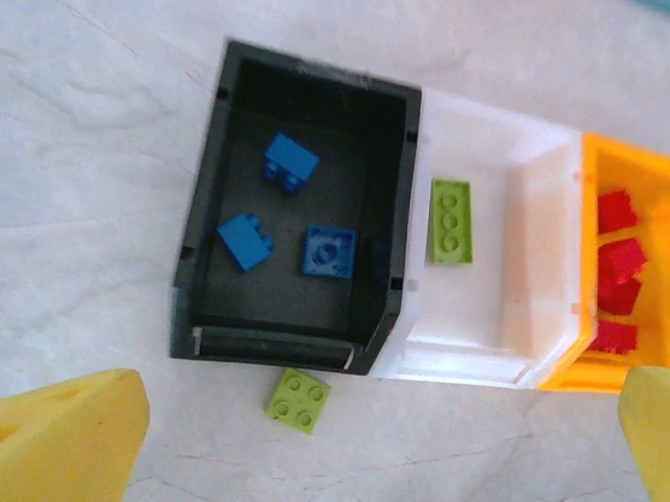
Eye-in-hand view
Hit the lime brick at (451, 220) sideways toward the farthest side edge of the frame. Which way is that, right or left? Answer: left
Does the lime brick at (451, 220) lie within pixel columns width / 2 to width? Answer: yes
